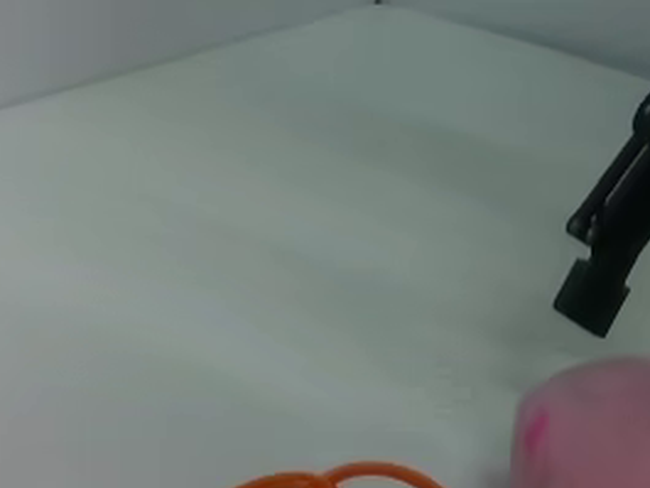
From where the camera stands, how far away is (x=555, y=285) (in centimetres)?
56.8

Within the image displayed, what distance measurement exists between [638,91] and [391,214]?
276 mm

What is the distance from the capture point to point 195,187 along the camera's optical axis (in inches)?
23.85

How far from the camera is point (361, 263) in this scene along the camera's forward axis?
1.842 feet

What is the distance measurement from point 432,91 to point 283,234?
0.225 metres

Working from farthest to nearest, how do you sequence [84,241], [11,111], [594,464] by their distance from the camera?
[11,111] → [84,241] → [594,464]

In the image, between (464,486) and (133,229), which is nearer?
(464,486)

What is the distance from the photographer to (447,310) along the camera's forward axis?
53.4cm

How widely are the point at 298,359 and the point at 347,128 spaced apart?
0.235 m

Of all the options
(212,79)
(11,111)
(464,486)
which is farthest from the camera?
(212,79)

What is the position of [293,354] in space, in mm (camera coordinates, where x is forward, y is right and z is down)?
(488, -10, 36)

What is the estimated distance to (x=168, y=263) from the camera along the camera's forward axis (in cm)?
53.6

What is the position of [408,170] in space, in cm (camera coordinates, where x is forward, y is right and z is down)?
(66.0, 3.7, -3.3)

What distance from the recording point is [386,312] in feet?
1.721

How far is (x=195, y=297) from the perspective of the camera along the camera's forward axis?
1.689ft

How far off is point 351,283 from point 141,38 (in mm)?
228

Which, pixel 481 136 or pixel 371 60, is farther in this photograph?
pixel 371 60

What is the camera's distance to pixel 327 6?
2.821ft

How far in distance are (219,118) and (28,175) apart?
12.0 centimetres

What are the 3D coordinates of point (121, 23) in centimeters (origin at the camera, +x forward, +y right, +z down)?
(69.8, -9.5, -10.3)

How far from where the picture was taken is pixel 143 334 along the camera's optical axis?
0.485 meters

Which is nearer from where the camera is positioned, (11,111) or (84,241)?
(84,241)

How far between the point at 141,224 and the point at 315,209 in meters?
0.076
